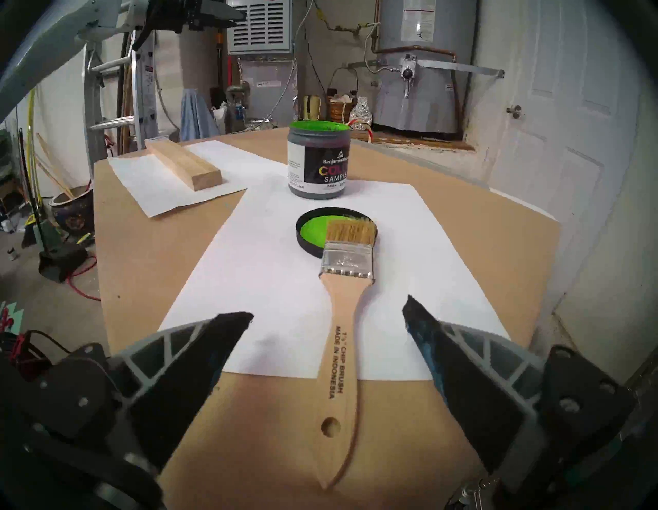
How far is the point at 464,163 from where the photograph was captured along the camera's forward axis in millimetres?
1519

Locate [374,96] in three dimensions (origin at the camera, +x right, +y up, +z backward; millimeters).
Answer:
(342, 1085, -1703)

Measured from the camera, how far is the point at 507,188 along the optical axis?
4.059ft

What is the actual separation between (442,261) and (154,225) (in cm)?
26.9

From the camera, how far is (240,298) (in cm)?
16.2

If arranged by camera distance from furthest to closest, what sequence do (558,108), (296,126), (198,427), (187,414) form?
1. (558,108)
2. (296,126)
3. (198,427)
4. (187,414)

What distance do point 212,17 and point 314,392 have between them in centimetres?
53.4

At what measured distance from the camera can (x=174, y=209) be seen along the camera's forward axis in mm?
255

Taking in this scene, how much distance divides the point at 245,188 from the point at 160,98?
1.57m

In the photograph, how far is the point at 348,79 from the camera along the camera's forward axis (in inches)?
69.97

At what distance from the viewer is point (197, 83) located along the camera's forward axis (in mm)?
1423

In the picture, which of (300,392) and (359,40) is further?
(359,40)

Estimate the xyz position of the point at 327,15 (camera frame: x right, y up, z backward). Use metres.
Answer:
(0.010, 1.702, -1.581)

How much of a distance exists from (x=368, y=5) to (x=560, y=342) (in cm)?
230.9

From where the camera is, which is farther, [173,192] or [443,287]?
[173,192]

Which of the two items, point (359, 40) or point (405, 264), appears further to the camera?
point (359, 40)

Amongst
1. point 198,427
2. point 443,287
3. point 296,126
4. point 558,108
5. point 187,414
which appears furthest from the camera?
point 558,108

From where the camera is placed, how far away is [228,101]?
1504 millimetres

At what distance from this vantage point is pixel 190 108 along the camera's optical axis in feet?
3.65

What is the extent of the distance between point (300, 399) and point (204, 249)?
0.474 feet

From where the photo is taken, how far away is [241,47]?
1.20m

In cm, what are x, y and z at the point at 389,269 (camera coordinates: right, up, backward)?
(5.0, -1.6, -19.6)

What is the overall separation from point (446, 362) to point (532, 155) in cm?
142.1
